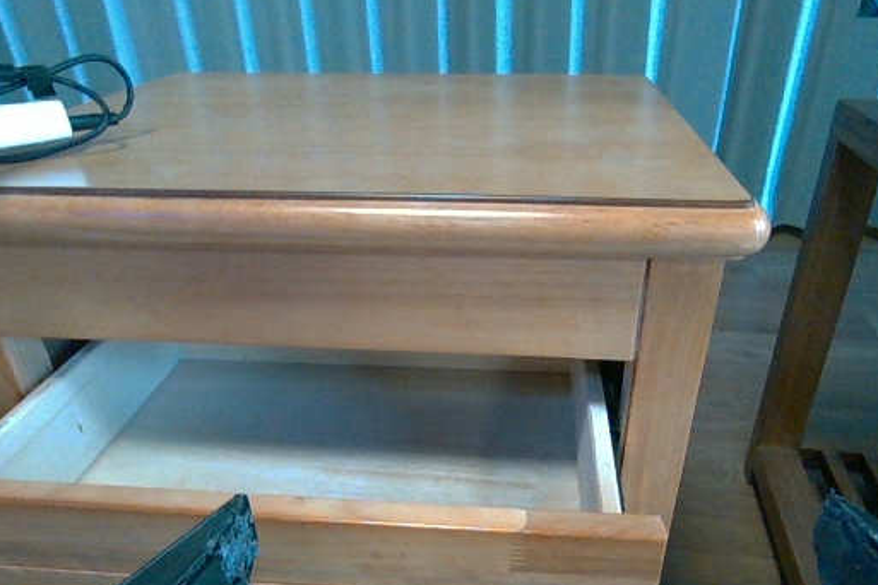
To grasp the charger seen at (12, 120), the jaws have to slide left.
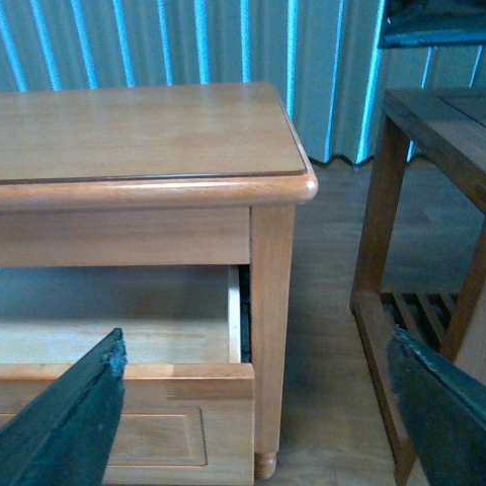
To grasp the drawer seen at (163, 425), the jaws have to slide left.
